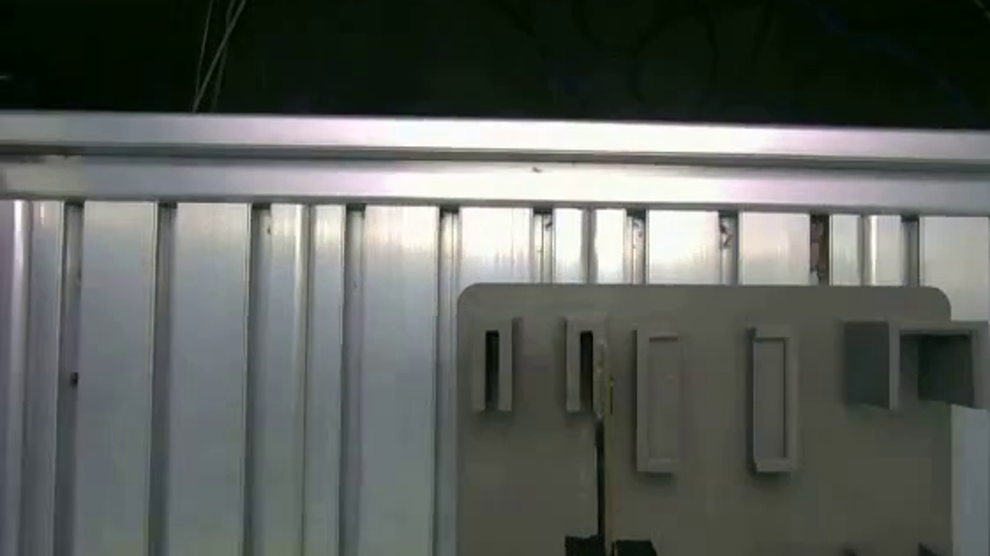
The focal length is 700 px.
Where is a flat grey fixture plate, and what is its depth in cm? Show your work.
Location: (706, 535)
Edge pixels: (458, 454), (949, 458)
Apparent span = sqrt((949 - 458)**2 + (458 - 454)**2) = 491 px
Real span ~ 20.5 cm
Distance from the camera = focal length * real span / apparent span = 700 * 20.5 / 491 = 29.2 cm
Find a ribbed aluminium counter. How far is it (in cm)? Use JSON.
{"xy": [214, 396], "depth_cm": 29.1}
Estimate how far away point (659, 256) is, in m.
0.30
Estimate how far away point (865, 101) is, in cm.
114.5
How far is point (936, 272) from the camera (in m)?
0.30
